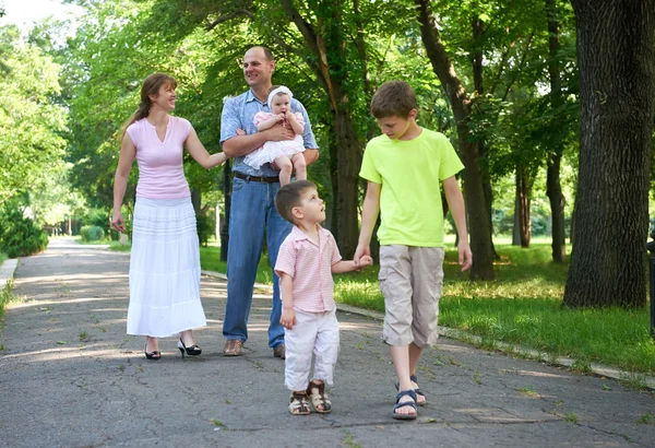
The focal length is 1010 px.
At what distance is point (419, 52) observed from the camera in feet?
97.9

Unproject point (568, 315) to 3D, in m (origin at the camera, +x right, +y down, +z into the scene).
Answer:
(2.58, 0.98, 10.81)

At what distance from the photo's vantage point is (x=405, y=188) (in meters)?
5.67

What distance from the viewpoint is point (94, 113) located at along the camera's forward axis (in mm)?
35375

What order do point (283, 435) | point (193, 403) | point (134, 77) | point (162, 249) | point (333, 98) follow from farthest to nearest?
point (134, 77)
point (333, 98)
point (162, 249)
point (193, 403)
point (283, 435)

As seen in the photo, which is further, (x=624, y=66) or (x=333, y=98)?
(x=333, y=98)

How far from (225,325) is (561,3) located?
57.6 feet

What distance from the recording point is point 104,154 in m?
49.5

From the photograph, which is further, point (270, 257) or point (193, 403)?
point (270, 257)

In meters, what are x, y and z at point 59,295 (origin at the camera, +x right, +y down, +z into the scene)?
(-4.18, 1.11, 15.76)

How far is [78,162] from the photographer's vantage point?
57.2 m

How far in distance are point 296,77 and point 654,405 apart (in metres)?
21.1

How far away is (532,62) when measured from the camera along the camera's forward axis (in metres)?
22.9

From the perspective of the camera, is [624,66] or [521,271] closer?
[624,66]

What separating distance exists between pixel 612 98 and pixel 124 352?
6637 millimetres

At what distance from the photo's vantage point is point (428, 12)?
20.2 m

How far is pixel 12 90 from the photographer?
4366 cm

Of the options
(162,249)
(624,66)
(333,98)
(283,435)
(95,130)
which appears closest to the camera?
(283,435)

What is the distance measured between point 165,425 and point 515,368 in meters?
3.23

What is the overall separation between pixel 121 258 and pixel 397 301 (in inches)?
1172

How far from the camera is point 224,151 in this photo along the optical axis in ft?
24.8

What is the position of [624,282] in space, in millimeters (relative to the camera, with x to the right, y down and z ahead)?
(3523, 692, 11969)

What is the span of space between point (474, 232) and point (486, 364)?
45.5 feet
